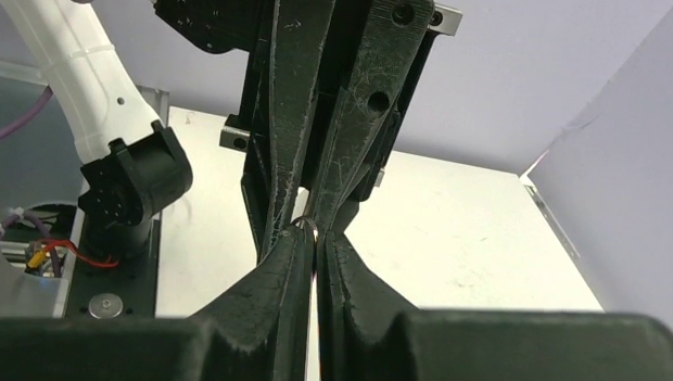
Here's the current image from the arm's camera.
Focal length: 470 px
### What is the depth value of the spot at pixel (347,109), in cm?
Maybe 16.6 centimeters.

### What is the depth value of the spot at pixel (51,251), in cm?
Approximately 45.1 centimeters.

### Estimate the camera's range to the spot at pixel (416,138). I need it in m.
0.887 meters or so.

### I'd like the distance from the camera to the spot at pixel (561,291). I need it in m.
0.778 meters or so.

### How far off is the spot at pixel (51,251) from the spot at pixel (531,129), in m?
Best guess: 0.837 meters.

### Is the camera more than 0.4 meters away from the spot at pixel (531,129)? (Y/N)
Y

